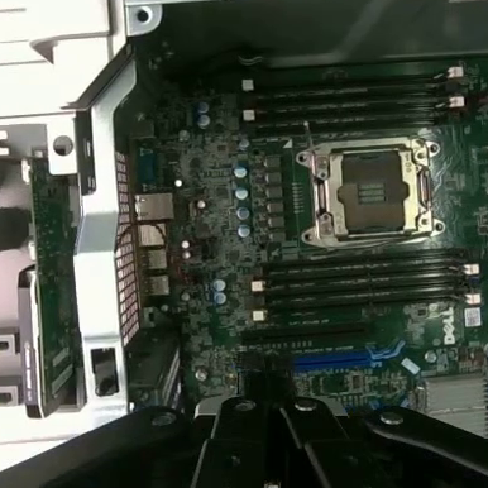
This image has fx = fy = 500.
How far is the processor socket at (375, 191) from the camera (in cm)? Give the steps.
Real span ≈ 8.3 cm
Edges: (314, 196), (430, 188)
Span in the image = √((430 - 314)² + (196 - 188)²) = 116 px
Depth = focal length × real span / span in the image = 500 × 8.3 / 116 = 35.8 cm
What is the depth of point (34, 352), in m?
0.292
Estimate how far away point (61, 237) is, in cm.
31.9
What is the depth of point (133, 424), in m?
0.097
